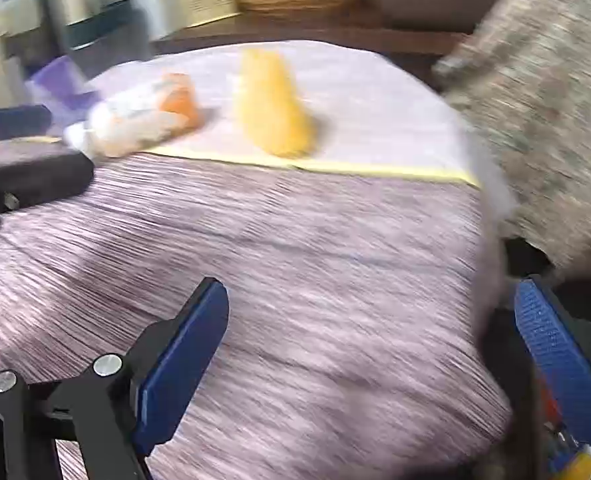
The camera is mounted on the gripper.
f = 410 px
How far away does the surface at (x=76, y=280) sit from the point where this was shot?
10.9 inches
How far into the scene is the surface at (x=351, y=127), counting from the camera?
14.1 inches
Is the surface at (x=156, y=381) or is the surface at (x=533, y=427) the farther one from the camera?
the surface at (x=533, y=427)
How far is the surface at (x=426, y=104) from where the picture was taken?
14.4 inches
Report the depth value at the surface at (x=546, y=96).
20.1 inches
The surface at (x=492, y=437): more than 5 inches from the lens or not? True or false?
true
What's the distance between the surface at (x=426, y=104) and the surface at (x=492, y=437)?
11.8 inches
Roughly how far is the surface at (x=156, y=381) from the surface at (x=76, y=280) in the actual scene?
9.5 inches
